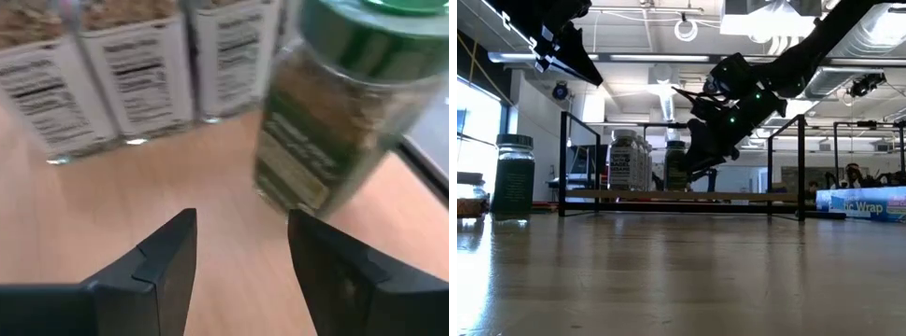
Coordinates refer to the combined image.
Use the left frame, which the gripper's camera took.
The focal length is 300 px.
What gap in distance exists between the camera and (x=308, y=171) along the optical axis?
0.372 ft

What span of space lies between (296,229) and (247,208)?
0.205 feet

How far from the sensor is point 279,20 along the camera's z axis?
14.3 cm

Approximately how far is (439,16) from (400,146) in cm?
15.7

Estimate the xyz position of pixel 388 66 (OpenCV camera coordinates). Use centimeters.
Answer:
(3.9, -2.4, 7.3)

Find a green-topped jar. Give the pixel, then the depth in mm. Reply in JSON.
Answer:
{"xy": [350, 104], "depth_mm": 84}

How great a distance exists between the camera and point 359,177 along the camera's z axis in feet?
0.369

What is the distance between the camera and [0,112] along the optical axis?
250 mm

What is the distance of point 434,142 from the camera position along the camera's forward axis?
1.191 meters

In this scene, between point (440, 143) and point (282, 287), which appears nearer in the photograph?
point (282, 287)

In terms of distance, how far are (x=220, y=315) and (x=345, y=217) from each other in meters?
0.078

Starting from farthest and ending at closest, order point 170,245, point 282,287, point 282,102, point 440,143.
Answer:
point 440,143 → point 282,287 → point 282,102 → point 170,245

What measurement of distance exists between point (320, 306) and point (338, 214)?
0.275ft

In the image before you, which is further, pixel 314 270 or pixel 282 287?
pixel 282 287

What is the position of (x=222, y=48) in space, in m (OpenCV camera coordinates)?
(-0.001, -0.056, 0.142)

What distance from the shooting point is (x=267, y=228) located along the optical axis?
15.3 cm

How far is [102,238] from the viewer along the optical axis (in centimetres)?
14.9

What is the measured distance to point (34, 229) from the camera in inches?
7.75
